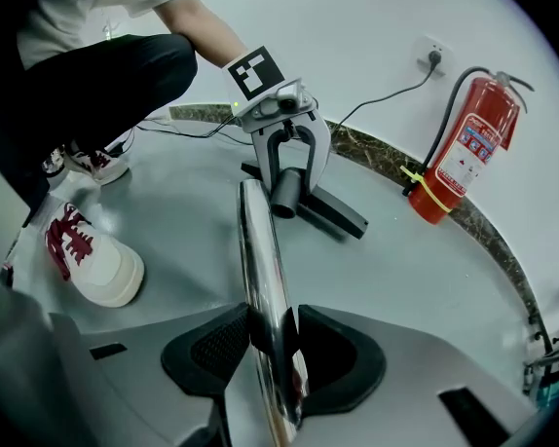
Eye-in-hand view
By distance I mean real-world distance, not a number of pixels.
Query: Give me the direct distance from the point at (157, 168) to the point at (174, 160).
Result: about 6.1 cm
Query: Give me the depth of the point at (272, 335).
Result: about 8.3 cm
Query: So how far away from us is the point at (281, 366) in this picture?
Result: about 7.2 cm
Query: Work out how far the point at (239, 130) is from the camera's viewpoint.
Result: about 56.5 cm
